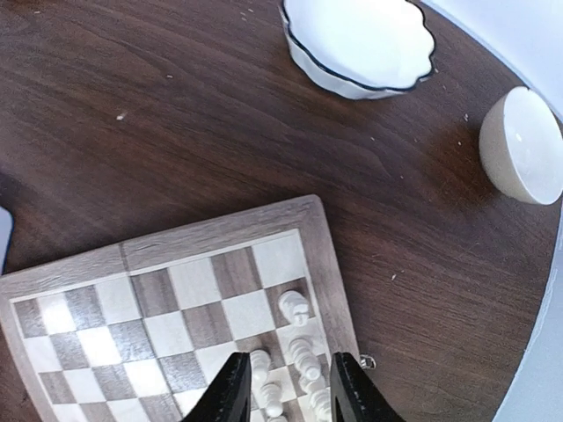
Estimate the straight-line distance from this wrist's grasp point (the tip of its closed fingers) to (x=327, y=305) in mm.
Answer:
116

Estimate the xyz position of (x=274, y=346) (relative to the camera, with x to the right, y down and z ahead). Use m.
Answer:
(-0.008, 0.097, 0.195)

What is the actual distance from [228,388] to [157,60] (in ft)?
0.827

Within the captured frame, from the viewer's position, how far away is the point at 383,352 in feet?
0.768

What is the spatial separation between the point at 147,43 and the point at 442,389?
44.5 cm

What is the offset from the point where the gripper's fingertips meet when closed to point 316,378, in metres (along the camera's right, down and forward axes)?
(0.020, 0.064, 0.092)

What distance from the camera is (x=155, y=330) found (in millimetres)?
181

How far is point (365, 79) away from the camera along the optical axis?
0.786 feet

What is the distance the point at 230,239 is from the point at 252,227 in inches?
0.64

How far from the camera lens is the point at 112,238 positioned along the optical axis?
20.5 centimetres

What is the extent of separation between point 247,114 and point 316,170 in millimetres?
71

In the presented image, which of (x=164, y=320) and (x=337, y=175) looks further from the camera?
(x=337, y=175)

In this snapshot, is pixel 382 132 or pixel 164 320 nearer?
pixel 164 320

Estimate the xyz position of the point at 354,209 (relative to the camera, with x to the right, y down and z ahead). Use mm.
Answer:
(56, 1, 239)

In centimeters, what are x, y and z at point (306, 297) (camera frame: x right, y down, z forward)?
(1.5, 6.2, 20.2)

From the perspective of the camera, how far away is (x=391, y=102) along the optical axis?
0.254 meters

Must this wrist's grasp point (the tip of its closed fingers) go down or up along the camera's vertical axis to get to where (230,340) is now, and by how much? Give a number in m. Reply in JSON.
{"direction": "down", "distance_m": 0.036}

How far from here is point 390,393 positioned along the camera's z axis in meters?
0.232

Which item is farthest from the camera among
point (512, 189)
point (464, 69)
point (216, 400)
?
point (464, 69)

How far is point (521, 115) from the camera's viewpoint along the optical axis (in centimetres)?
23.2

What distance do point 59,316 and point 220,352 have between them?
127mm

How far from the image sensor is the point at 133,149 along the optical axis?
8.37 inches

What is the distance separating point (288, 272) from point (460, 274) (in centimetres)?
17.8

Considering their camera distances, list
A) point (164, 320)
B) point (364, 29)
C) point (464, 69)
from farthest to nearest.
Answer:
point (464, 69), point (364, 29), point (164, 320)

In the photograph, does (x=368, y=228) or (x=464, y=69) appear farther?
(x=464, y=69)

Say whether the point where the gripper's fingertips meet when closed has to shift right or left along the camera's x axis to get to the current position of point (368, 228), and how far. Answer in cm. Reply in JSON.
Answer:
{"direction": "right", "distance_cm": 6.6}

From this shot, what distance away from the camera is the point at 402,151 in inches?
9.89
